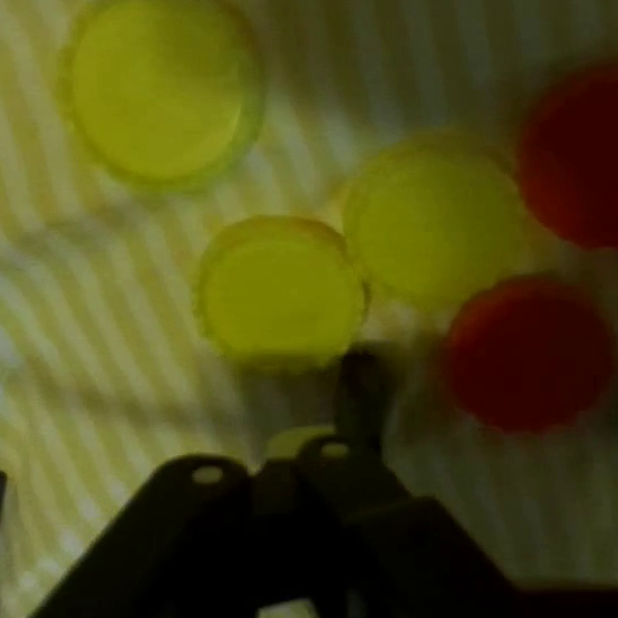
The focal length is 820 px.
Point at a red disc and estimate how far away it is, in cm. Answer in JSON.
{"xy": [527, 363], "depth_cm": 14.9}
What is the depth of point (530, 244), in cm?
14.1
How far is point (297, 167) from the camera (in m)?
0.14
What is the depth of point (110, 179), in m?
0.14
